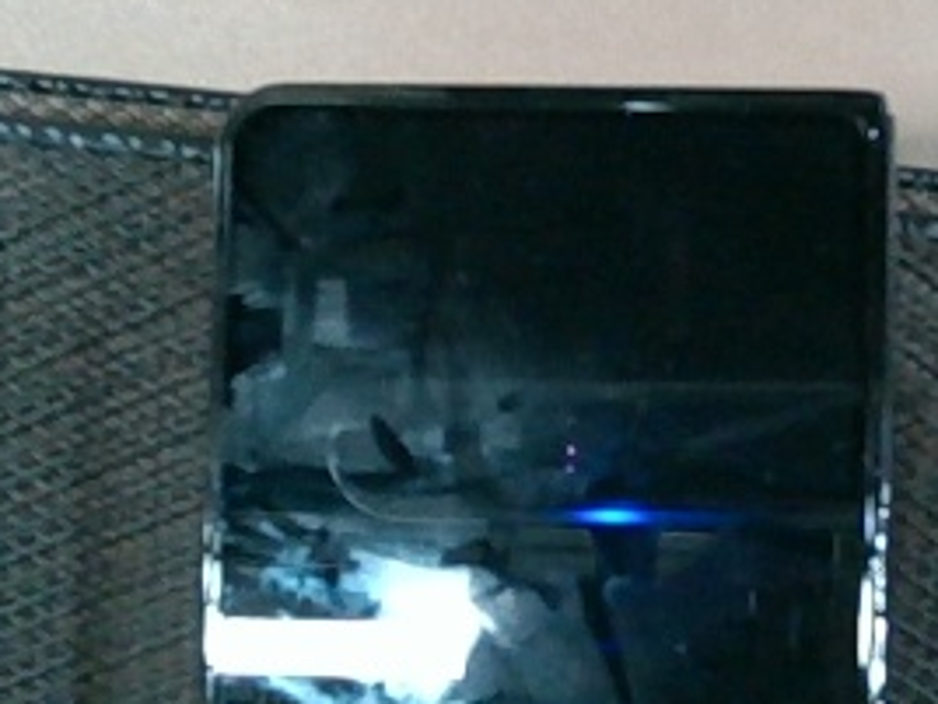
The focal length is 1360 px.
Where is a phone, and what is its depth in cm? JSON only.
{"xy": [551, 481], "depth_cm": 14.1}
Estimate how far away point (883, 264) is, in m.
0.140
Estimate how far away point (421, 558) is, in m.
0.141
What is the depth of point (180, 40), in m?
0.216
